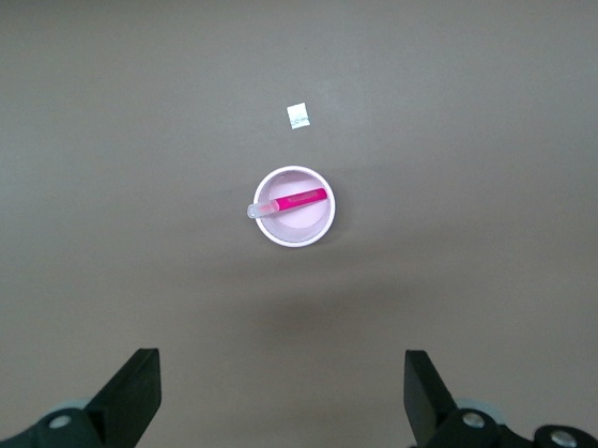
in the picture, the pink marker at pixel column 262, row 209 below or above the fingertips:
above
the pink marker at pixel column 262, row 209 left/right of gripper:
left
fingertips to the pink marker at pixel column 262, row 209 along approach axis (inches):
13.4
